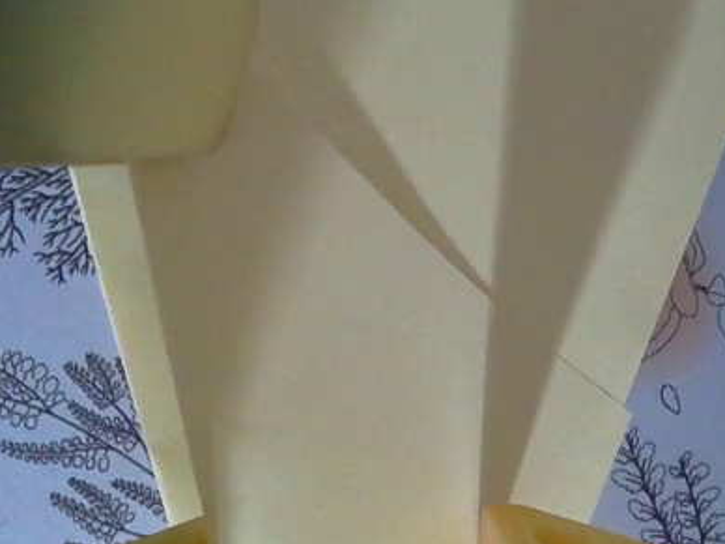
What's the distance to the point at (6,516) from the camera position? [inches] Roughly is fine.
Answer: Its depth is about 4 inches.
What's the distance to the point at (363,273) from the camera position? [inches] Roughly is fine.
Answer: Its depth is about 4 inches.
What's the distance to the point at (582,229) from the camera position? [inches] Roughly is fine.
Answer: Its depth is about 4 inches.
What's the distance to the point at (535,251) from the camera position? [inches] Roughly is fine.
Answer: Its depth is about 4 inches.
What's the distance to the point at (436,380) from the camera position? [inches] Roughly is fine.
Answer: Its depth is about 4 inches.
What's the distance to the point at (679,533) from the camera position? [inches] Roughly is fine.
Answer: Its depth is about 4 inches.
does the point at (367,397) sit further than 5.1 inches away from the lens
Answer: nope
